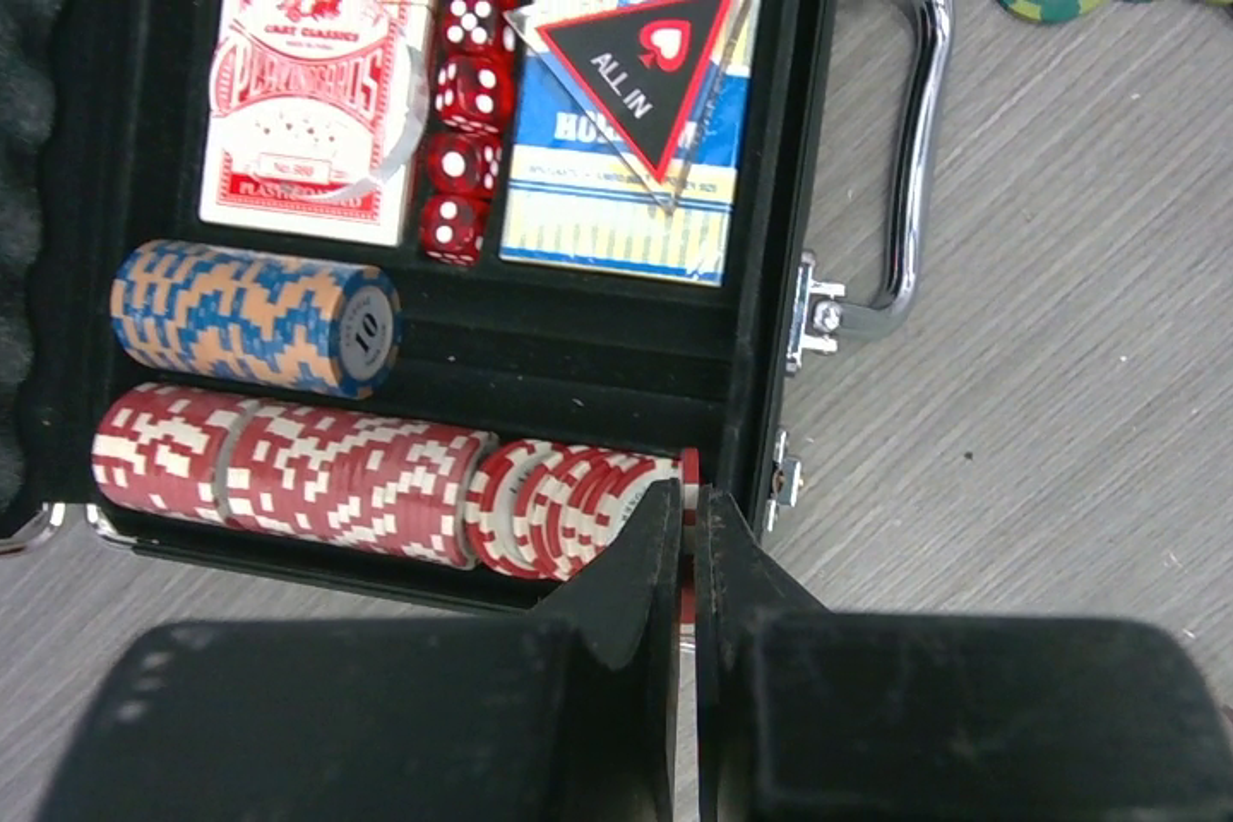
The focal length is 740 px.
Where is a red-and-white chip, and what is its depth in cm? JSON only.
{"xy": [172, 427], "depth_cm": 20.9}
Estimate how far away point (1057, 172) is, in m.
0.222
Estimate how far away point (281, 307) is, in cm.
20.1
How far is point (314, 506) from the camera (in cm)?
20.3
